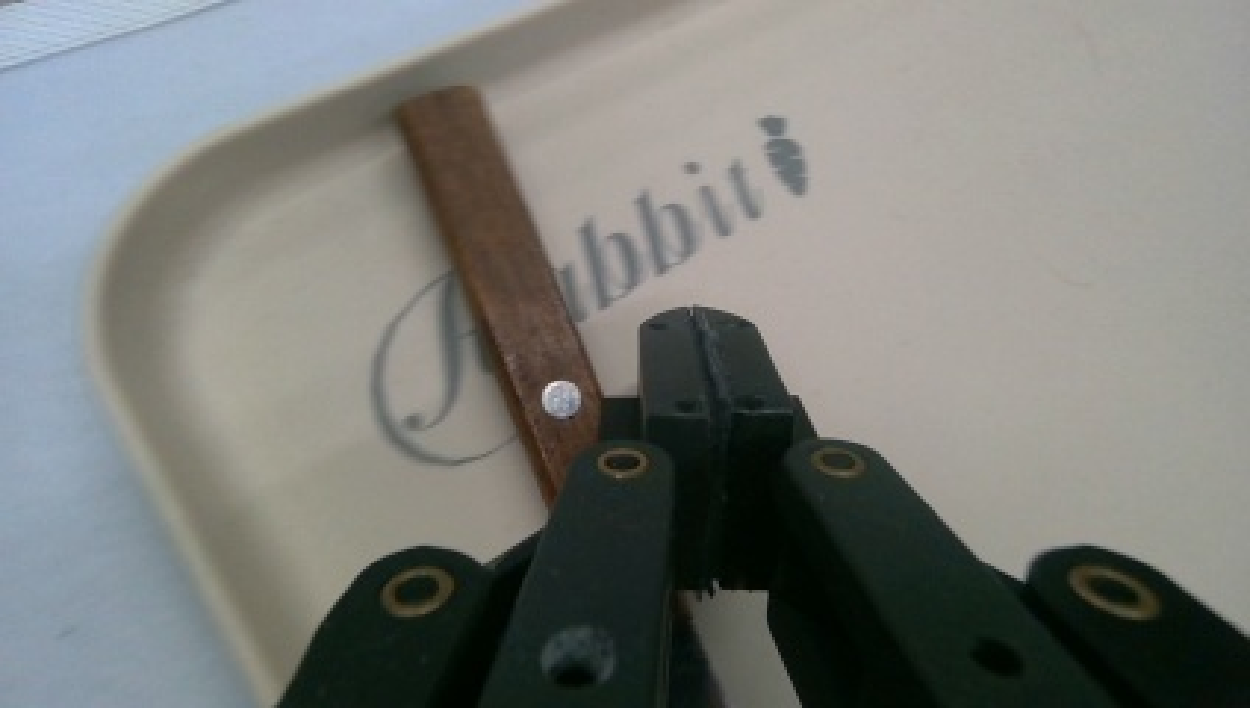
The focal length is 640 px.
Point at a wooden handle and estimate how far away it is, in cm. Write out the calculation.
Pixel: (526, 331)
Edge pixels: (468, 306), (553, 272)
Size in pixels = √((553 − 468)² + (306 − 272)²) = 92 px
True size ≈ 1.5 cm
Depth = focal length × true size / size in pixels = 640 × 1.5 / 92 = 10.4 cm
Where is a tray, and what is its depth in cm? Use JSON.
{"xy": [936, 184], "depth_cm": 14.1}
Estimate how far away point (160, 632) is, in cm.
9.1
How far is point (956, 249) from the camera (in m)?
0.14
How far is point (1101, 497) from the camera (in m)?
0.12
